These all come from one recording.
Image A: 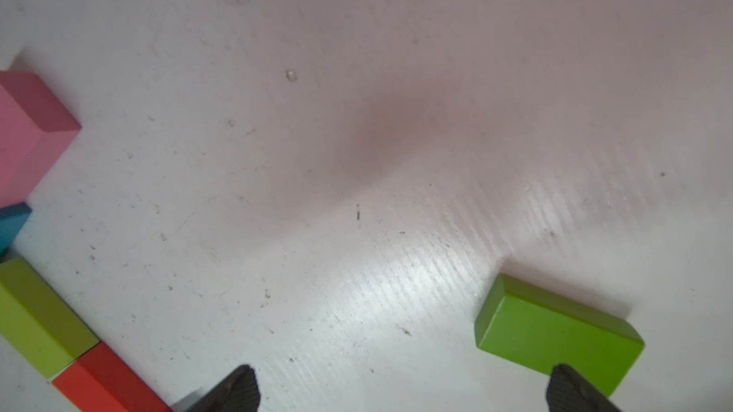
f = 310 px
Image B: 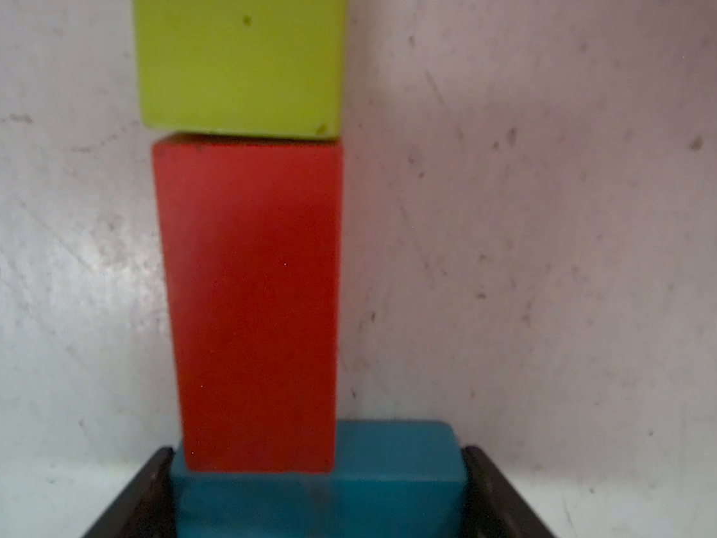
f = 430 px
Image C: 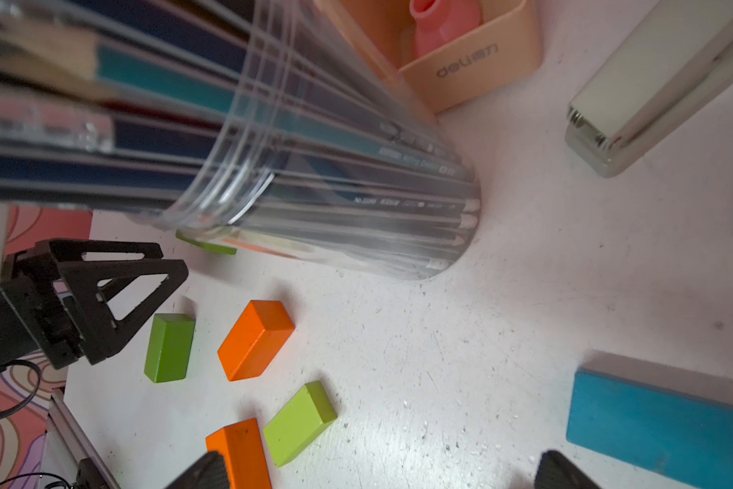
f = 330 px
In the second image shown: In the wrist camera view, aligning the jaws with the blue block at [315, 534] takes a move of 3 mm left and 5 mm down.
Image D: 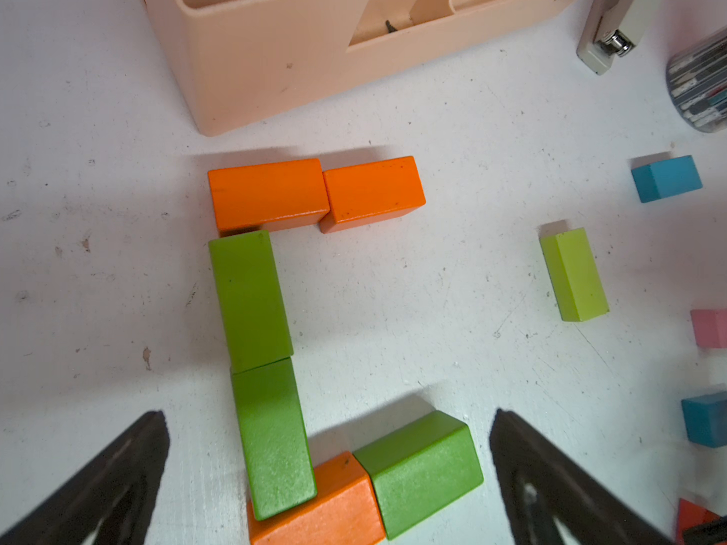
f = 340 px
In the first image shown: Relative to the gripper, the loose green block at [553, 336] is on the right.
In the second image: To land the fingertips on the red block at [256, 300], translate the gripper 13 mm left, 43 mm up and 1 mm back.
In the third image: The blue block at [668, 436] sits 129 mm from the camera.
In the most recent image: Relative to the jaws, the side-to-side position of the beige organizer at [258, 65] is 30 mm left.
